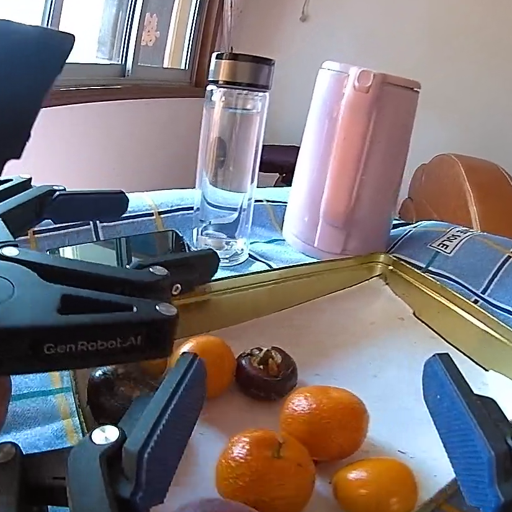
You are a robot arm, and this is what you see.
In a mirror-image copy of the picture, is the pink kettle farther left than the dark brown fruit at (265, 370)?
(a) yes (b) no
(a) yes
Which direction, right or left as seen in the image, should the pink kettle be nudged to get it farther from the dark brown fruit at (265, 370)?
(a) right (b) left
(a) right
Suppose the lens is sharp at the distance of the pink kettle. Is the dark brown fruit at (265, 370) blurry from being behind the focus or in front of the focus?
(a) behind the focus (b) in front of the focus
(b) in front of the focus
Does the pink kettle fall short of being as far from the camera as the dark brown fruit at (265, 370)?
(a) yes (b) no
(b) no
